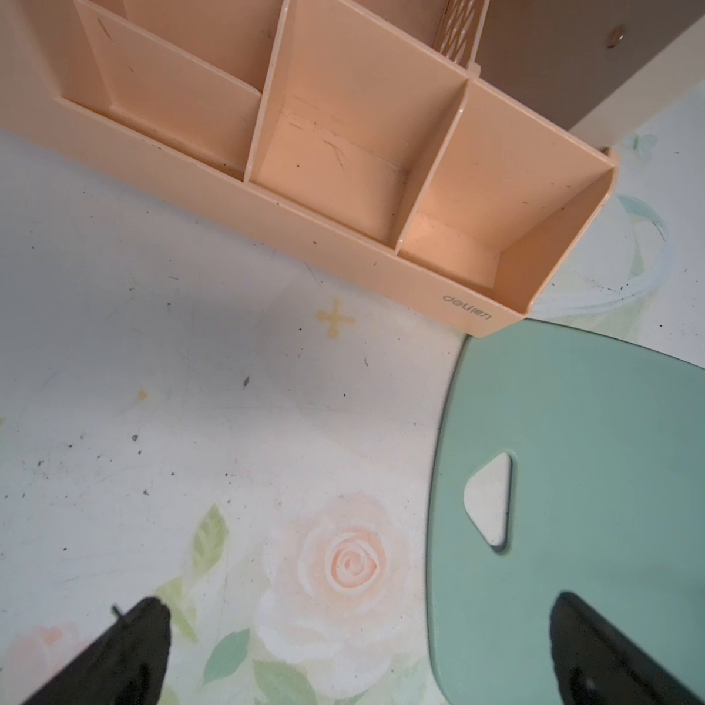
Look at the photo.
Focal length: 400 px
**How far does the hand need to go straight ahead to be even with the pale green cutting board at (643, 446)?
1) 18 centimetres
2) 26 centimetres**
1

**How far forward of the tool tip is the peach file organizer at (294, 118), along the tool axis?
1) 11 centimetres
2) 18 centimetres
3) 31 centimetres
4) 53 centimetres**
2

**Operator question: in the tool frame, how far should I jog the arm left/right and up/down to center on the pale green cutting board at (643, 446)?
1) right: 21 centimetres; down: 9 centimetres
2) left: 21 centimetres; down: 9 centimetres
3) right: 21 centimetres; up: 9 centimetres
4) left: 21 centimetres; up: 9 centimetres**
1

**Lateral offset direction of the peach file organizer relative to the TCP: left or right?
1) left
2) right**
1

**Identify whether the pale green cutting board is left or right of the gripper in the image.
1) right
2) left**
1

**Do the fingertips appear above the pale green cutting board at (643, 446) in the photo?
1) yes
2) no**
2

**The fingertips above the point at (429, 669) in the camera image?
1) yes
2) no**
1

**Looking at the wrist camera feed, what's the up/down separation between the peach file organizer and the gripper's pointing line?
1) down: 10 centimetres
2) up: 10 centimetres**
2

